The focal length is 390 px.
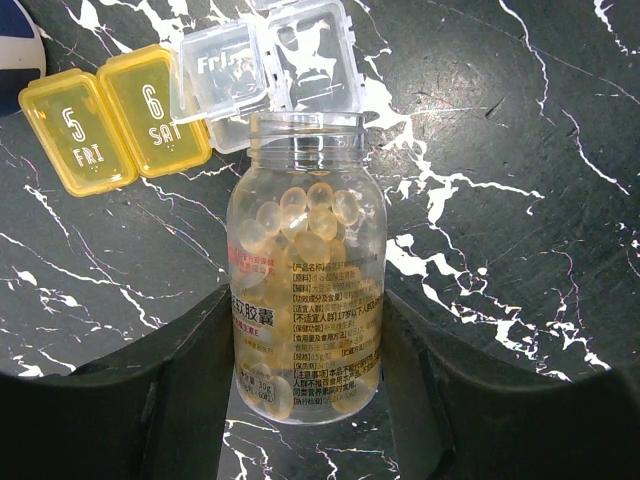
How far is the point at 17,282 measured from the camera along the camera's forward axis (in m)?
0.19

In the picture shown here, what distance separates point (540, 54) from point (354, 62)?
7.2 cm

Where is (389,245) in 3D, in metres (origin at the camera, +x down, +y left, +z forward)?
(0.001, -0.036, 0.185)

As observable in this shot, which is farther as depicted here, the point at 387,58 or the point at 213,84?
the point at 387,58

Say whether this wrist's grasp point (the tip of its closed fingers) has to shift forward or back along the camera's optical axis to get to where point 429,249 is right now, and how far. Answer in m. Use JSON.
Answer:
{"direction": "forward", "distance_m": 0.036}

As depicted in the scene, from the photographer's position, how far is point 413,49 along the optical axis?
0.489 ft

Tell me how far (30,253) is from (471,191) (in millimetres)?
207

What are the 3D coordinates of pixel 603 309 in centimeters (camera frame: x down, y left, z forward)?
(3.5, -15.2, 20.2)

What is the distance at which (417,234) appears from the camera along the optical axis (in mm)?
182

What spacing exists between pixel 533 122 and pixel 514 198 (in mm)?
33

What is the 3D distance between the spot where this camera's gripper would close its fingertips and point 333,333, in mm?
38

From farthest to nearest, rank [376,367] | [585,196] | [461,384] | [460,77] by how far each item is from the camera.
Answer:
1. [585,196]
2. [460,77]
3. [376,367]
4. [461,384]

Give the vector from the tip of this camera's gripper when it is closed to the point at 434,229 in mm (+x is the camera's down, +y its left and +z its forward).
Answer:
(-25, -58, 32)

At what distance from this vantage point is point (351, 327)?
0.377 ft

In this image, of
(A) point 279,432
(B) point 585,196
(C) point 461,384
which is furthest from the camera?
(A) point 279,432

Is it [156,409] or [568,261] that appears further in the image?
[568,261]

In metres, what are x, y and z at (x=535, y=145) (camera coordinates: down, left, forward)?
(-0.041, -0.095, 0.165)

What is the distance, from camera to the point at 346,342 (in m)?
0.12

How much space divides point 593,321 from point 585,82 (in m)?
0.12

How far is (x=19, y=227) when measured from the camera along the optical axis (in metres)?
0.18

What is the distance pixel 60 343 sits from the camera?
0.21 m

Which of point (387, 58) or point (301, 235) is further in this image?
point (387, 58)

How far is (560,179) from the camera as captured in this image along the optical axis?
0.17 meters

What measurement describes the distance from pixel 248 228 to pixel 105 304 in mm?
128

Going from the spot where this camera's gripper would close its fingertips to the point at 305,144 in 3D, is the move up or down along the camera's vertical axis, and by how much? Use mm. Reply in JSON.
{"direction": "up", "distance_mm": 45}

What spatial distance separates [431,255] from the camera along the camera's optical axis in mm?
187

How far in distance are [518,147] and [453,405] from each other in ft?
0.45
